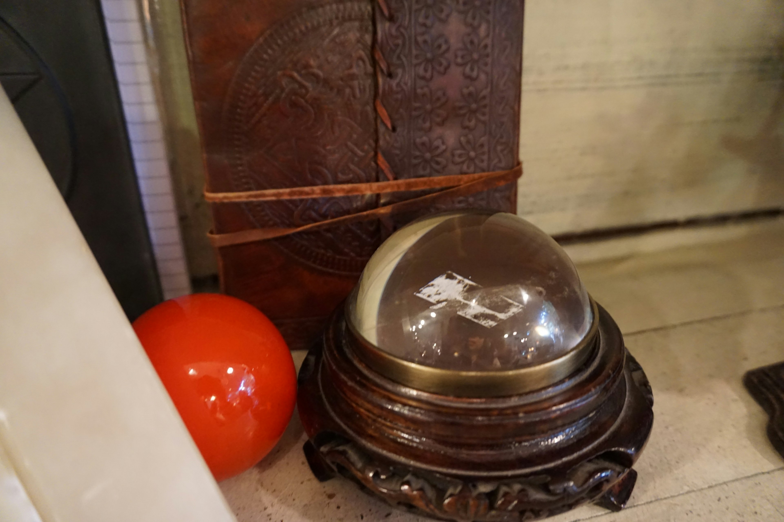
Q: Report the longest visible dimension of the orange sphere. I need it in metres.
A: 0.062
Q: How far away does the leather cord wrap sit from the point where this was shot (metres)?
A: 0.275
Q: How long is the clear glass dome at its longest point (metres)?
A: 0.080
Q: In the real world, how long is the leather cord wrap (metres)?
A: 0.141
